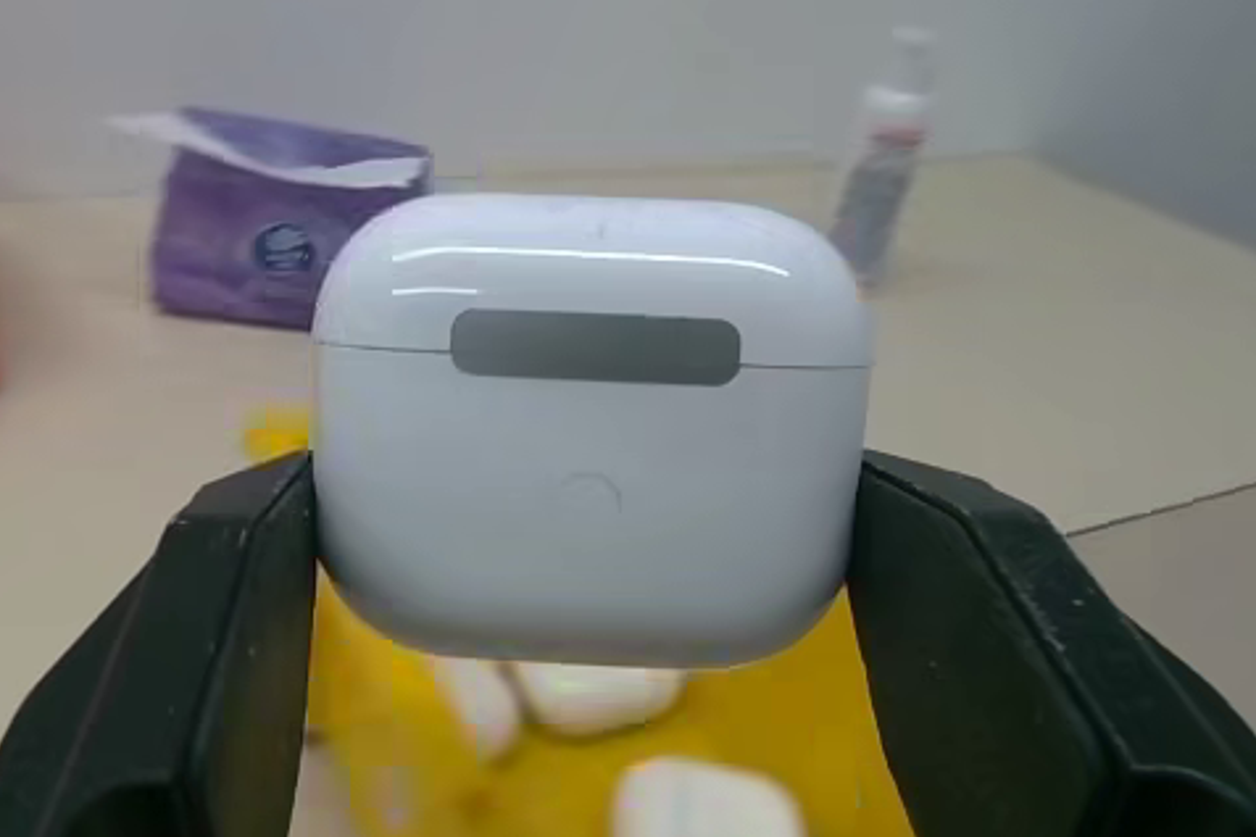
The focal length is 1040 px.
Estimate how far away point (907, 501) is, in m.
0.087
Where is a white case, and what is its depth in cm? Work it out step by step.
Pixel: (588, 430)
Edges: (310, 420), (863, 441)
Size in pixels = sqrt((863 - 310)^2 + (441 - 420)^2) = 553 px
Actual size: about 5.0 cm
Distance from the camera = focal length * actual size / size in pixels = 1040 * 5.0 / 553 = 9.4 cm
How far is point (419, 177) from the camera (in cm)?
44.8
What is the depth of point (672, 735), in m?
0.263
